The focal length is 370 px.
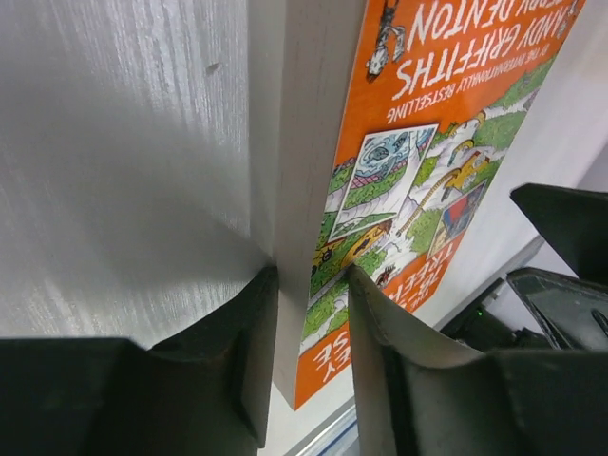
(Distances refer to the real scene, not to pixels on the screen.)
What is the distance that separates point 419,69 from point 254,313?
0.248ft

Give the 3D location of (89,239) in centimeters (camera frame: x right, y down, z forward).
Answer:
(-5.0, 0.3, 8.5)

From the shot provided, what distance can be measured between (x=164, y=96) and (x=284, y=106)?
31 mm

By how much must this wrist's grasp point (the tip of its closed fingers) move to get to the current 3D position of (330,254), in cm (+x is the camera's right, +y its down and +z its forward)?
(0.6, -1.1, -2.9)

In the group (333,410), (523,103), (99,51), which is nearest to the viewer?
(99,51)

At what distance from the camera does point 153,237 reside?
9.6 centimetres

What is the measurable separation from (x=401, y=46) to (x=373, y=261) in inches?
3.32

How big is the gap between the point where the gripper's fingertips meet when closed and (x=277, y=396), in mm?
121

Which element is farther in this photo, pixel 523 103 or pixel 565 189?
pixel 565 189

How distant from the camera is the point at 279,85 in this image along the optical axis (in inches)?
3.67

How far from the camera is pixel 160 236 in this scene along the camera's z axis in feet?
0.32

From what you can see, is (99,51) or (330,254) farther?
(330,254)

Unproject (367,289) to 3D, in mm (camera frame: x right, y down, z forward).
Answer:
(18, 19, 114)

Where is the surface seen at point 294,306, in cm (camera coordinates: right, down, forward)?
(-0.5, 2.9, 13.8)

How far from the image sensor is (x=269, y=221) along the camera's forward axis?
123mm

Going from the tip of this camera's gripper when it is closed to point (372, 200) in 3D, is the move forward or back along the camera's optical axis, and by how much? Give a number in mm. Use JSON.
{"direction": "back", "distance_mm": 30}

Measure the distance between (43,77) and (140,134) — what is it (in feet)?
0.06

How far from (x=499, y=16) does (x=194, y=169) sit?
9.6cm

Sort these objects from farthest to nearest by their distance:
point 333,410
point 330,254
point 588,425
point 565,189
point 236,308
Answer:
point 333,410, point 565,189, point 330,254, point 236,308, point 588,425

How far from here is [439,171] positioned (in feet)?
0.47

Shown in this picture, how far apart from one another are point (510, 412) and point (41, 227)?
8.6 centimetres

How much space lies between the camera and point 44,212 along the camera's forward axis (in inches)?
2.93

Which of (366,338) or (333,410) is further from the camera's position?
(333,410)

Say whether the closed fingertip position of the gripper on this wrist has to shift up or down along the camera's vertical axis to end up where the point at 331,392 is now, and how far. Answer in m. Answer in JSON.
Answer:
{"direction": "down", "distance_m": 0.120}

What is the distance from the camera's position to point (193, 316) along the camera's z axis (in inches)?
4.99

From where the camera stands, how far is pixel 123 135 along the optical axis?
7.6 centimetres

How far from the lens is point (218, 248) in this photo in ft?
0.38
